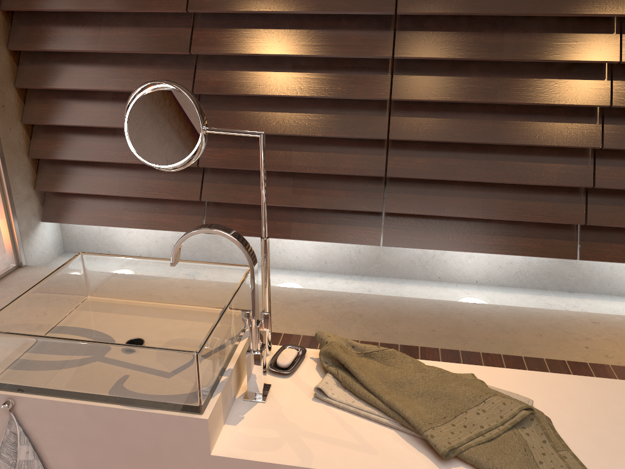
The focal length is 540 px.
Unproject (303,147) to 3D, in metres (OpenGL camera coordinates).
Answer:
(-0.05, 0.45, -2.79)

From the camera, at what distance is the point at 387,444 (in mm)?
969

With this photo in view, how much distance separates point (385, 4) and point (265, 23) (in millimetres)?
581

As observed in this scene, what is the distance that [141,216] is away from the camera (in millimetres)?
3051

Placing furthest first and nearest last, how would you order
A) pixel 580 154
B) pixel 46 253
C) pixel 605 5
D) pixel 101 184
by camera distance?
pixel 46 253 → pixel 101 184 → pixel 580 154 → pixel 605 5

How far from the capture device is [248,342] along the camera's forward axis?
115 centimetres

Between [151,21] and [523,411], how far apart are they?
249 cm

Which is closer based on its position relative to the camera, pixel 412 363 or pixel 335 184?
pixel 412 363

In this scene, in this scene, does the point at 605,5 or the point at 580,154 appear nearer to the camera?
the point at 605,5

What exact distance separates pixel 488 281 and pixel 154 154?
7.73 feet

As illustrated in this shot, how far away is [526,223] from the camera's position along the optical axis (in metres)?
2.77

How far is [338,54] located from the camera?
8.31 feet

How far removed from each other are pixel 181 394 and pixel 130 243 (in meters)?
2.56

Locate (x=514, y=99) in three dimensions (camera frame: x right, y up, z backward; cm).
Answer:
(93, 62, -249)

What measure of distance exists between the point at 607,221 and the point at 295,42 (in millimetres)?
1734

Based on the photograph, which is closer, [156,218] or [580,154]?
[580,154]

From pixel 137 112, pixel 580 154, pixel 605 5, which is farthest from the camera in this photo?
pixel 580 154

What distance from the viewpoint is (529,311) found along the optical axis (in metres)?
2.62

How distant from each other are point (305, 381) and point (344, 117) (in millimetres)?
1792

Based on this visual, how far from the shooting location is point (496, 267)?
2.98 m

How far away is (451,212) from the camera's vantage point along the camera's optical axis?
273cm

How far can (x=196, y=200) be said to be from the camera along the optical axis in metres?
2.93

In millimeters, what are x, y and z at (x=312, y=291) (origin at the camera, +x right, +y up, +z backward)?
(2, -294, -2792)
